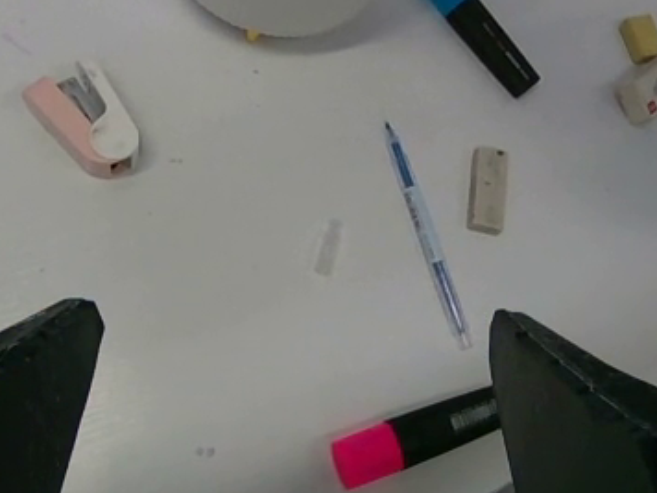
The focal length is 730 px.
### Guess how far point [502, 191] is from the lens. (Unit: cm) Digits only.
45.2

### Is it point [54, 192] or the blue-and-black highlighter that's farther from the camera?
blue-and-black highlighter

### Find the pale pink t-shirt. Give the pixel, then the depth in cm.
not visible

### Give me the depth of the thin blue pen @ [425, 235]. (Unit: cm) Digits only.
43.8

